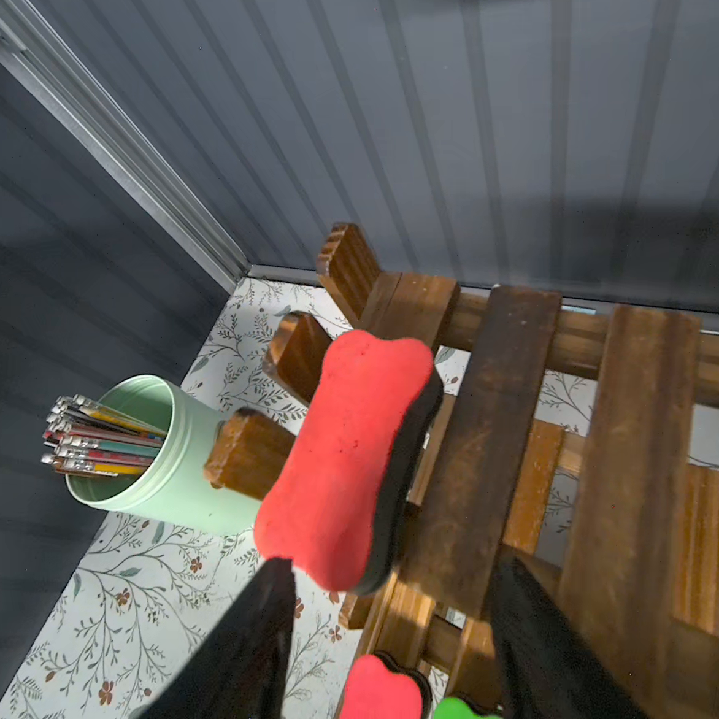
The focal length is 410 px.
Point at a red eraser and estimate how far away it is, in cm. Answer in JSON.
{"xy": [383, 689], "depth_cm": 19.4}
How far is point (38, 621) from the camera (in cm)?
48.4
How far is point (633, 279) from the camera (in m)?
0.40
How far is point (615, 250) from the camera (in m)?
0.38
